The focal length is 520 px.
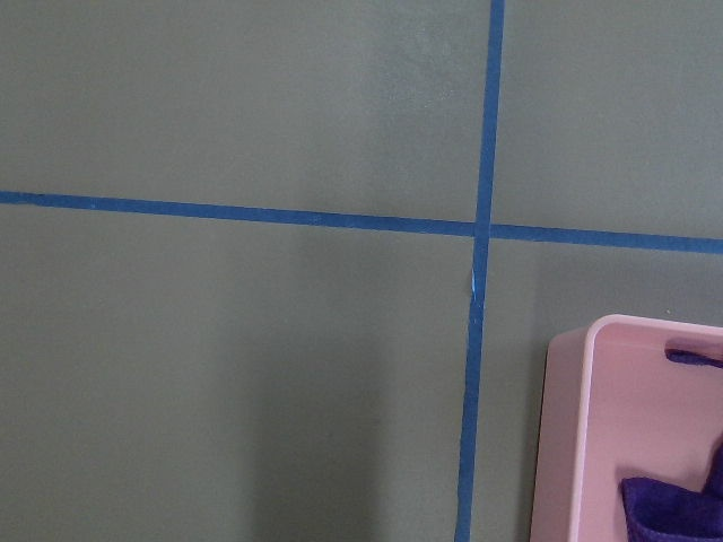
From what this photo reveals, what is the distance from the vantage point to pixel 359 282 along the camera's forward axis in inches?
14.60

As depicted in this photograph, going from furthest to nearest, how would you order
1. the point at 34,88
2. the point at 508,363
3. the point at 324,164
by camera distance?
the point at 34,88 → the point at 324,164 → the point at 508,363

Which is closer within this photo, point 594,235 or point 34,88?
point 594,235

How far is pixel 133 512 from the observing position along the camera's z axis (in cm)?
36.4

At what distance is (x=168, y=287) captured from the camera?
1.251 ft

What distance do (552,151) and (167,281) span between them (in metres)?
0.29

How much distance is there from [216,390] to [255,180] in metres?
0.15

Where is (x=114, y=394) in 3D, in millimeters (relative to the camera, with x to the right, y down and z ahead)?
(-178, 90, 375)

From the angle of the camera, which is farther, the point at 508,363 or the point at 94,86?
the point at 94,86

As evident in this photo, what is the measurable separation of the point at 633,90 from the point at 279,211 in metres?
0.27

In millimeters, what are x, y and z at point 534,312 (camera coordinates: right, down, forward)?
(118, 30, 359)

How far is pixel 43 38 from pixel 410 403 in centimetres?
40.1

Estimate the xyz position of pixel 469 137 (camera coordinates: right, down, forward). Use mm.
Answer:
(77, -95, 376)

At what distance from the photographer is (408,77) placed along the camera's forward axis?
1.263ft

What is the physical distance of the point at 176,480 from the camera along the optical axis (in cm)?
36.4

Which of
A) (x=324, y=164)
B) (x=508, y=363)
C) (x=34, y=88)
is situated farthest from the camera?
(x=34, y=88)

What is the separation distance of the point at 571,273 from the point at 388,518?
0.21 m

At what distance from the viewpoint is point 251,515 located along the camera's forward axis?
0.36m

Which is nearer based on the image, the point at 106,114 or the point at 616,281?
the point at 616,281

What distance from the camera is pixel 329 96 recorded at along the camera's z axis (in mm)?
388

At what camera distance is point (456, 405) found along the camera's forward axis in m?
0.36

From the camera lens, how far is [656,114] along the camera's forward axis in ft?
1.21

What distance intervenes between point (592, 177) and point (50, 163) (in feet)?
1.32
